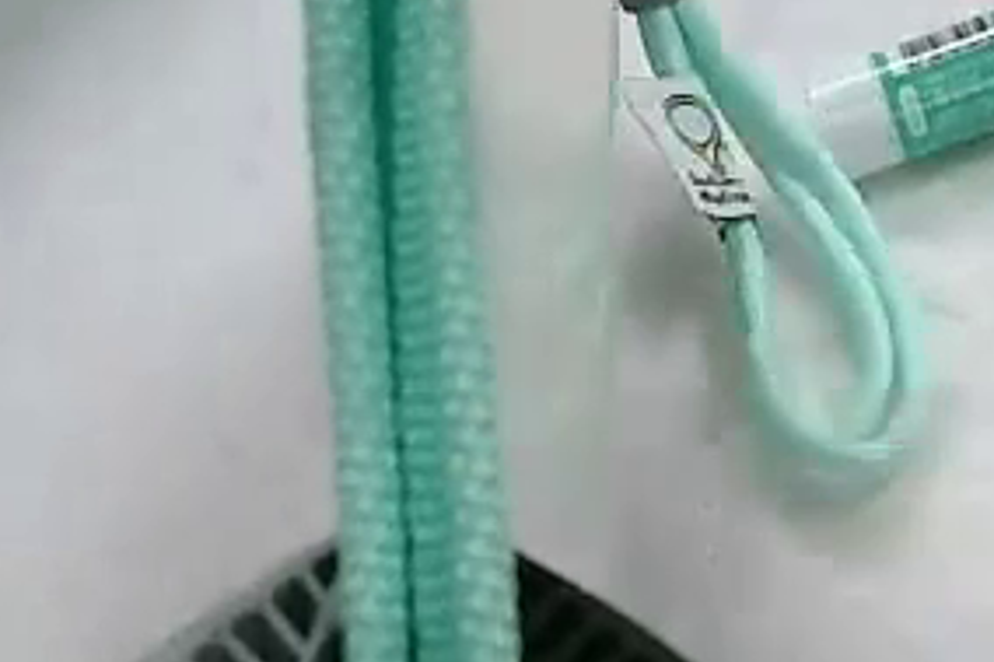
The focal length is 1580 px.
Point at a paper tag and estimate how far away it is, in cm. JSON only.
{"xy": [673, 110], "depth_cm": 27.2}
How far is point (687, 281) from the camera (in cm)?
28.3
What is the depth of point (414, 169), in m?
0.105
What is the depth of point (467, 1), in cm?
10.6
